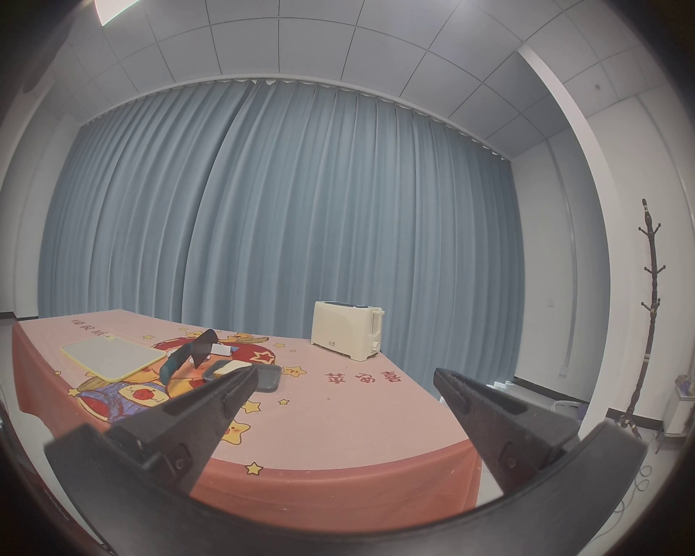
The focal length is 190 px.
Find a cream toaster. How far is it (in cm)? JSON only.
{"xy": [346, 329], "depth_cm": 57.3}
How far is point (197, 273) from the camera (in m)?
1.041
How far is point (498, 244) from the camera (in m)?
1.597
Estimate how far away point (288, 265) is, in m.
1.189
